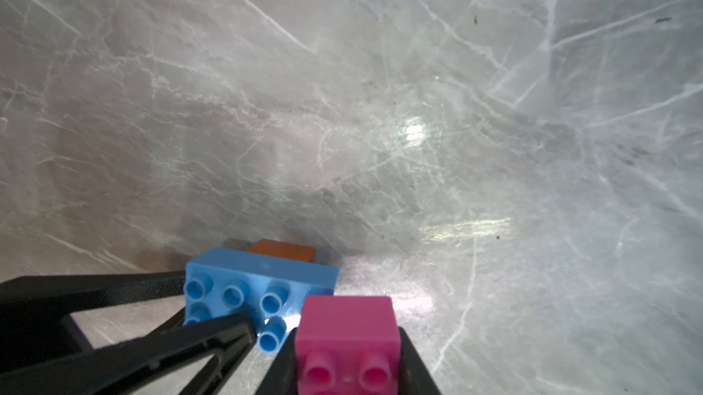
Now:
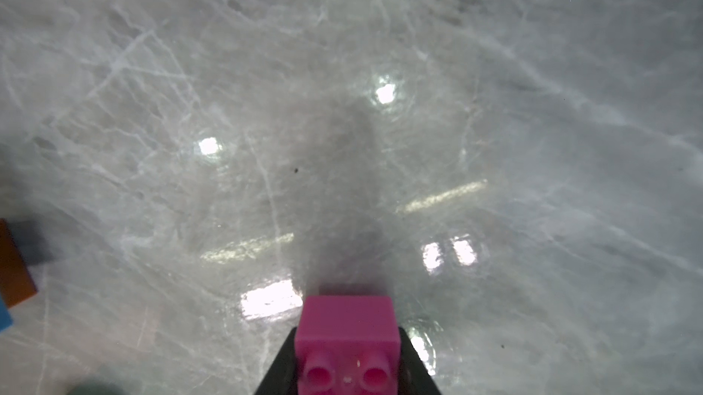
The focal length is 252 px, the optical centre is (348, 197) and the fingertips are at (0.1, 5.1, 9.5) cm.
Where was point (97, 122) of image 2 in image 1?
[369, 185]
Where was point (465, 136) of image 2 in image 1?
[623, 233]
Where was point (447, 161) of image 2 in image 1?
[607, 248]
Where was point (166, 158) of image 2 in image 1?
[408, 215]
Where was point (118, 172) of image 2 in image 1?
[371, 219]
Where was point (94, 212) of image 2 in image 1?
[345, 242]
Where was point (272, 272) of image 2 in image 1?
[459, 304]
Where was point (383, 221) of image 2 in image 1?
[552, 281]
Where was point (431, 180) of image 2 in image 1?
[593, 259]
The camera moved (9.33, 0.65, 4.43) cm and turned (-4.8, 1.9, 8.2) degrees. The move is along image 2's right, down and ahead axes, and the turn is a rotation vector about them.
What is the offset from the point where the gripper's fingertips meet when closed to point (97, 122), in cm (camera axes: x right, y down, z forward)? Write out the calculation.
Same point in image 1: (369, 185)
Lens distortion: small
Without the rotation = (369, 185) rotated by (4.8, -1.9, -8.2) degrees = (357, 162)
Shift in x = 357 − 97 = 260 px
Pixels from centre = 357 − 348 = 9 px
Depth = (focal length × move right − pixels from centre × move ahead) / shift = (252 × 9.33 − 9 × 4.43) / 260 = (2351.16 − 39.87) / 260 = 2311.29 / 260 = 8.9 cm
Right of the camera ≈ -8.9 cm
Down from the camera ≈ -2.5 cm
Offset = (right, down, depth) − fingertips = (-8.9, -2.5, 8.9) − (0.1, 5.1, 9.5) = (-9.0, -7.6, -0.6) cm
Is that point where the fingertips would close? no
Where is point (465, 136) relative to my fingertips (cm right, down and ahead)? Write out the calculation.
Same point in image 1: (623, 233)
Lens distortion: small
Without the rotation = (623, 233) rotated by (4.8, -1.9, -8.2) degrees = (606, 173)
Shift in x = 606 − 465 = 141 px
Pixels from centre = 606 − 348 = 258 px
Depth = (focal length × move right − pixels from centre × move ahead) / shift = (252 × 9.33 − 258 × 4.43) / 141 = (2351.16 − 1142.94) / 141 = 1208.22 / 141 = 8.6 cm
Right of the camera ≈ 4.0 cm
Down from the camera ≈ -1.9 cm
Offset = (right, down, depth) − fingertips = (4.0, -1.9, 8.6) − (0.1, 5.1, 9.5) = (3.9, -7.0, -0.9) cm
Is that point where the fingertips would close? no
